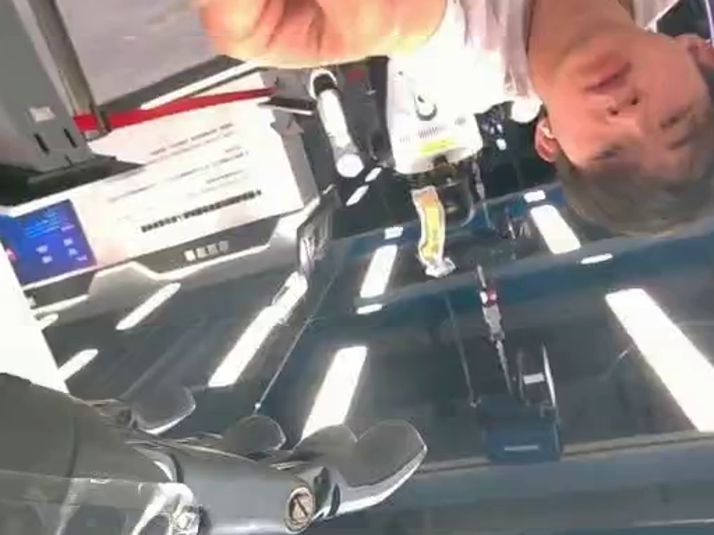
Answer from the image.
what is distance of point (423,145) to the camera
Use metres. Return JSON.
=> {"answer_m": 2.050}
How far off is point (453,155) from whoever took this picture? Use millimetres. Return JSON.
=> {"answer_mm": 2112}
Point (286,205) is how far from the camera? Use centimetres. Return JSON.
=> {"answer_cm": 689.5}
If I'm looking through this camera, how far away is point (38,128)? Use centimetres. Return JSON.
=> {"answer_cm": 123.1}
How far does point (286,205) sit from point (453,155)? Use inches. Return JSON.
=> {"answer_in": 194.0}
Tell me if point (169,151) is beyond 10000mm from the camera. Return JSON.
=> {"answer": false}
